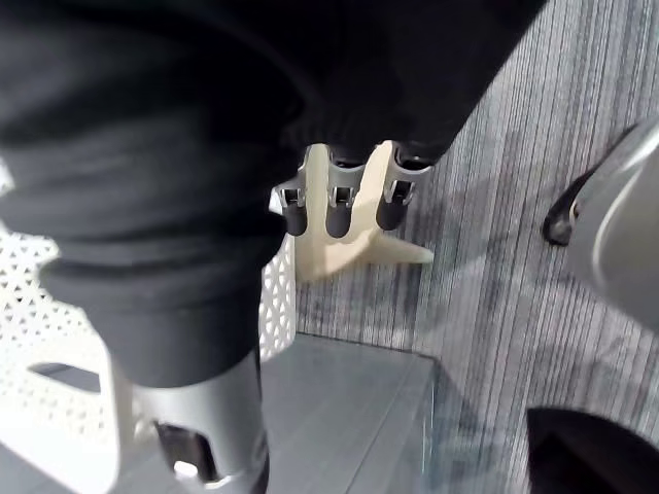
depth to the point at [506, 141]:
49 centimetres
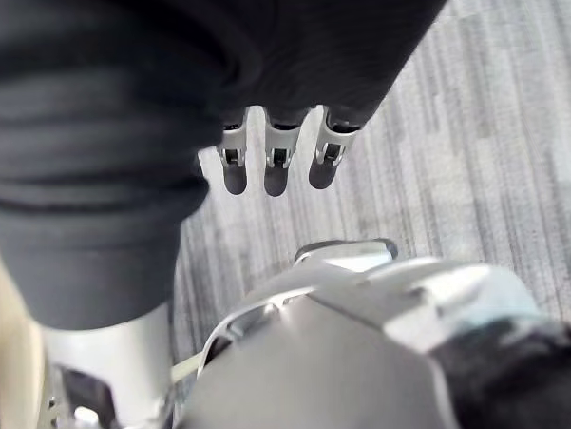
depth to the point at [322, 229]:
57 centimetres
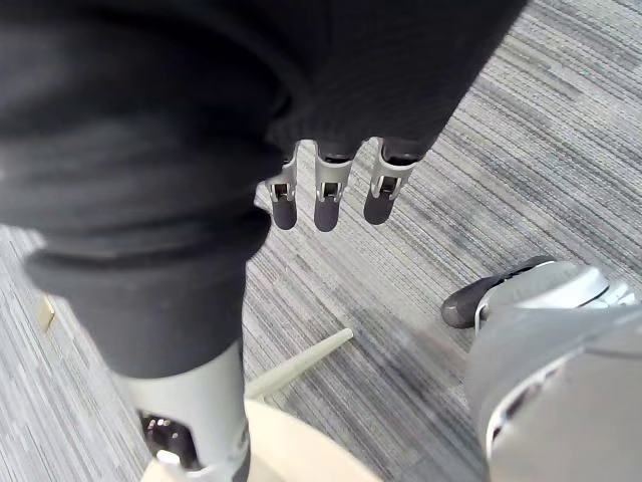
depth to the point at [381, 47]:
6 centimetres
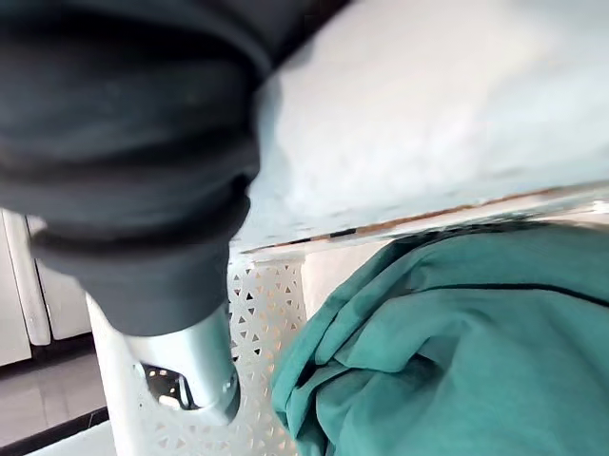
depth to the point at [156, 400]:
8 centimetres
